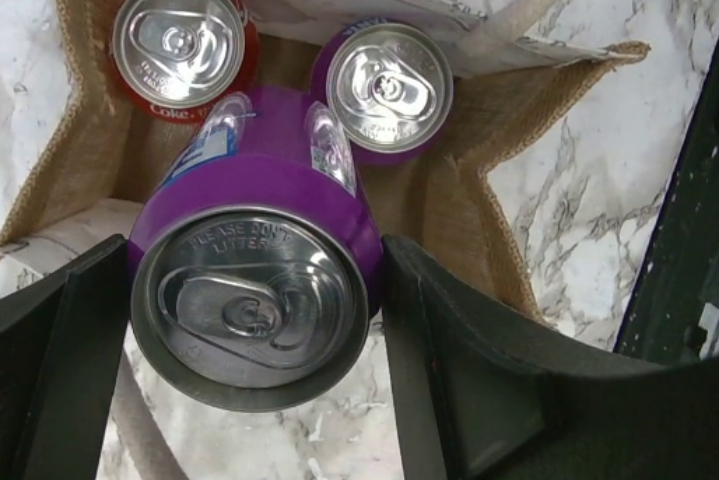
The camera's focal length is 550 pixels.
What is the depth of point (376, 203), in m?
0.349
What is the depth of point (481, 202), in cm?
20.6
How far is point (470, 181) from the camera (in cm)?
21.2
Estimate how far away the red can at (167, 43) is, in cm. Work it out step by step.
True span ~ 5.3 cm
Edge pixels: (113, 38), (244, 52)
Apparent span = sqrt((244 - 113)**2 + (52 - 38)**2) = 132 px
Distance from the camera = focal length * true span / apparent span = 550 * 5.3 / 132 = 22.1 cm
